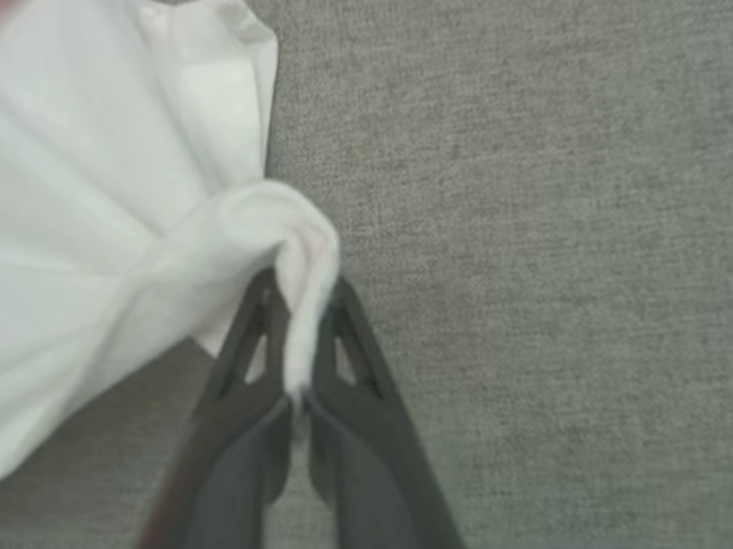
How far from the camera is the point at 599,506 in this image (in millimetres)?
138

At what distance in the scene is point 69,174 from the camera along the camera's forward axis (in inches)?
5.55

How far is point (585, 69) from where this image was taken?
0.144 meters

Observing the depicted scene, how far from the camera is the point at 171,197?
136 millimetres

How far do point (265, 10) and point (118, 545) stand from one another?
11.8 cm

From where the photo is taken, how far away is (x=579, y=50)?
14.4 centimetres

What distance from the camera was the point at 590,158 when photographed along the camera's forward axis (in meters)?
0.142

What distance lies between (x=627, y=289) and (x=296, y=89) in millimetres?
76

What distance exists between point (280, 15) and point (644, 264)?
0.089 metres

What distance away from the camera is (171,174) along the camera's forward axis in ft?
0.449

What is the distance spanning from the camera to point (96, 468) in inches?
5.83

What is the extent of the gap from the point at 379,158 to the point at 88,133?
0.061 m

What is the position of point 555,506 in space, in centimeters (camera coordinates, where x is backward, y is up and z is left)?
(-13.8, -4.2, -3.4)

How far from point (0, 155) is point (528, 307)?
0.373 ft

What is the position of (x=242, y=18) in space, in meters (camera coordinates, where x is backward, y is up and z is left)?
(-0.146, 0.054, 0.026)

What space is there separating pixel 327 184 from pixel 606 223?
54mm

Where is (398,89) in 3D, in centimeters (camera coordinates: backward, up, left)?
(-14.7, 3.8, -0.7)

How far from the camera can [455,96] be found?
14.5cm
